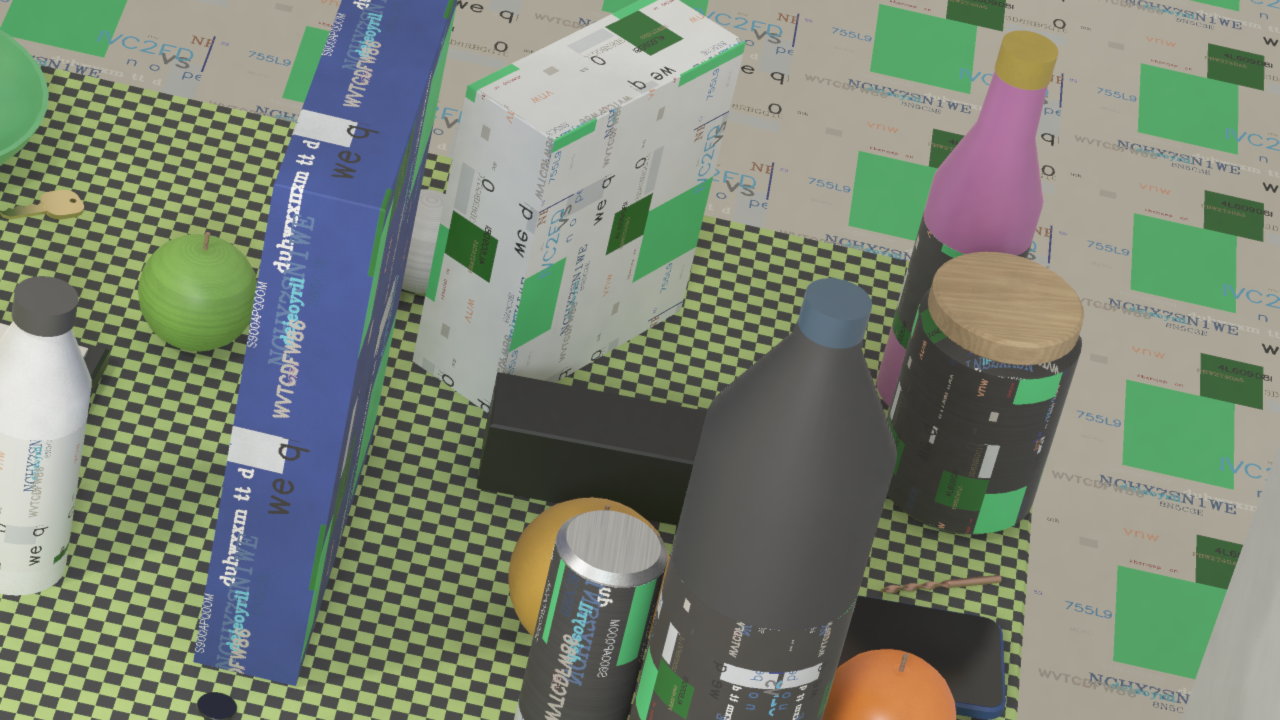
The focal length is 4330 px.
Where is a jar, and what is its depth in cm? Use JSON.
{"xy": [982, 391], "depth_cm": 222.8}
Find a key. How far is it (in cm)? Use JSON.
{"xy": [50, 206], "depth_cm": 236.4}
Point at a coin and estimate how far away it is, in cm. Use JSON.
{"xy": [216, 706], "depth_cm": 207.6}
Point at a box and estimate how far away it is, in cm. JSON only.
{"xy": [576, 197], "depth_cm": 223.7}
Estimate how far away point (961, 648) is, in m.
2.21
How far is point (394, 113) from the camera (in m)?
1.99
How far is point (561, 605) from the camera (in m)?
2.02
